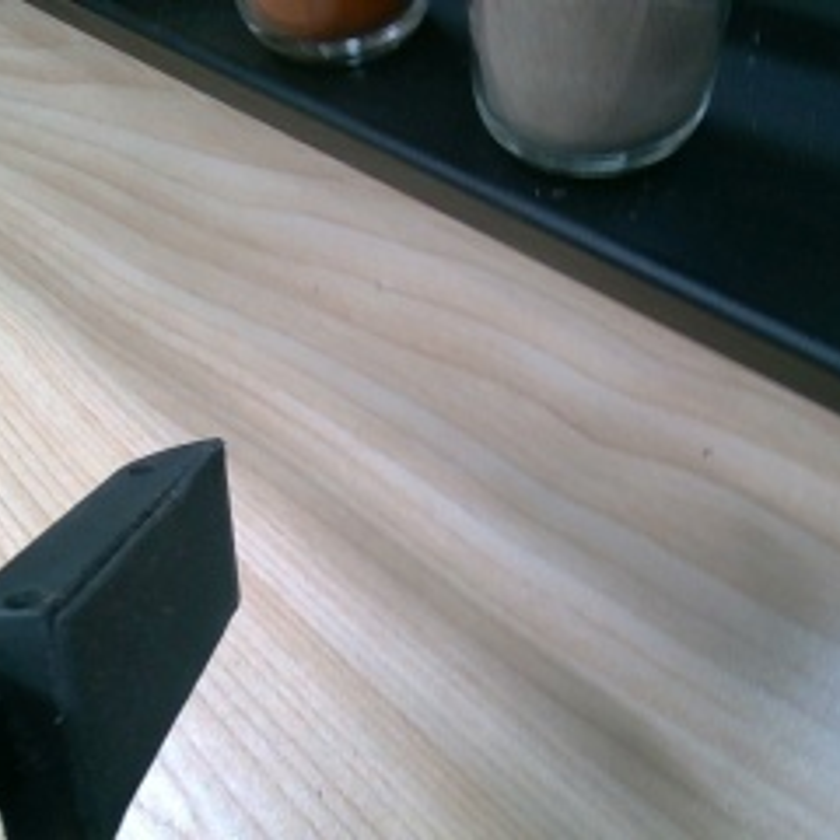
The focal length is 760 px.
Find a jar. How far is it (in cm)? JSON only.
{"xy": [593, 68], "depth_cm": 16.2}
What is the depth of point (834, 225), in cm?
17.9
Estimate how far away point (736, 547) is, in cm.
15.1
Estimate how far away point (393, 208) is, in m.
0.213
